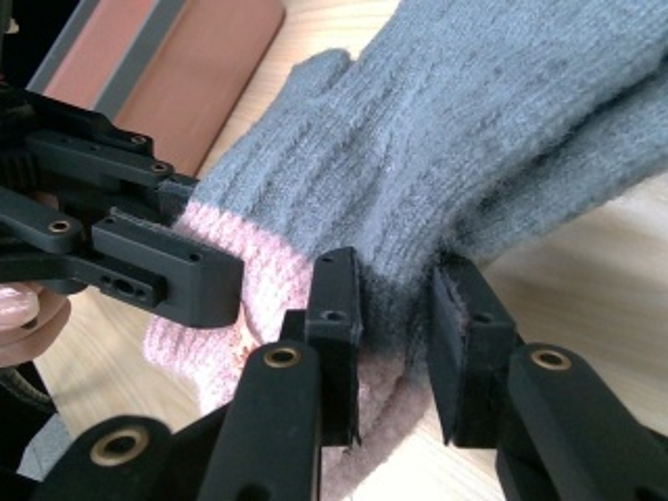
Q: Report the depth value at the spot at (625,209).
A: 166 millimetres.
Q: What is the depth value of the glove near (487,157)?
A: 85 millimetres.
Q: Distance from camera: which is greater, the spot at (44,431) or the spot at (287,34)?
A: The spot at (44,431).
